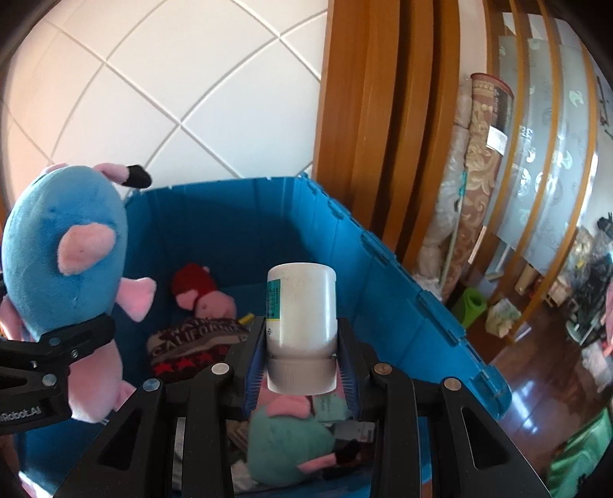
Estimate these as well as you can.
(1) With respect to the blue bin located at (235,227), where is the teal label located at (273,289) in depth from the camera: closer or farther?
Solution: closer
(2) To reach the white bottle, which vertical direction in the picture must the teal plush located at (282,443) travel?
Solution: up
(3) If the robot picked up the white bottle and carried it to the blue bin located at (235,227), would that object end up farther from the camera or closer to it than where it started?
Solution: farther
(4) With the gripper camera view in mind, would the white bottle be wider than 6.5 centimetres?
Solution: No.
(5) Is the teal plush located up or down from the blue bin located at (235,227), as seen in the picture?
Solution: down
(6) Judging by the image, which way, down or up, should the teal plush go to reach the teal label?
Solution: up
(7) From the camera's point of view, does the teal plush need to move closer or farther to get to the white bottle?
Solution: closer
